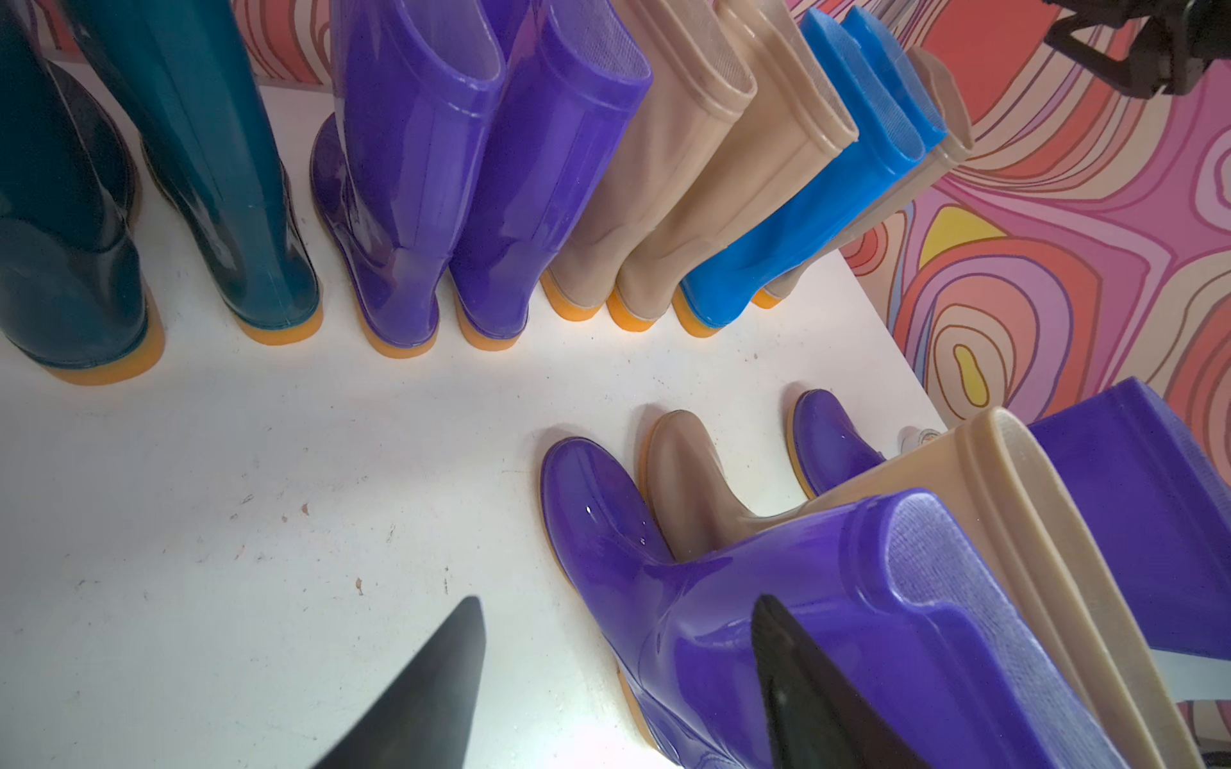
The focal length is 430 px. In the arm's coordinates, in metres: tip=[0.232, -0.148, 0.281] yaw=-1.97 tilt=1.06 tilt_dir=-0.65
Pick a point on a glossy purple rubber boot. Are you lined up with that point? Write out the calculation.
Glossy purple rubber boot: pixel (1122, 452)
Where the gripper would land, going straight down: (462, 640)
Error right in the picture: about 0.374 m
Error up in the picture: about 0.100 m
Picture right, in the arm's axes = (cos(yaw), sin(yaw)) = (cos(-1.97), sin(-1.97)) = (-0.389, -0.921)
Picture up, in the arm's axes = (-sin(yaw), cos(yaw)) = (0.921, -0.389)
Move = error right * picture right + error up * picture up = 0.374 * (-0.389, -0.921) + 0.100 * (0.921, -0.389) = (-0.053, -0.383) m
Goal = tip + move = (0.232, -0.148) + (-0.053, -0.383) = (0.179, -0.531) m
Length of the move = sqrt((-0.053)^2 + (-0.383)^2) = 0.387 m
Lined up (within 0.02 m)? 0.387 >= 0.02, so no
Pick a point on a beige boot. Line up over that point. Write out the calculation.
Beige boot: pixel (792, 132)
Where the gripper would land, going straight down: (462, 640)
Error right in the picture: about 0.137 m
Error up in the picture: about 0.282 m
Picture right, in the arm's axes = (cos(yaw), sin(yaw)) = (cos(-1.97), sin(-1.97)) = (-0.389, -0.921)
Picture up, in the arm's axes = (-sin(yaw), cos(yaw)) = (0.921, -0.389)
Move = error right * picture right + error up * picture up = 0.137 * (-0.389, -0.921) + 0.282 * (0.921, -0.389) = (0.206, -0.236) m
Goal = tip + move = (0.232, -0.148) + (0.206, -0.236) = (0.438, -0.384) m
Length of the move = sqrt(0.206^2 + (-0.236)^2) = 0.313 m
Already lined up (within 0.02 m)? 0.313 >= 0.02, so no
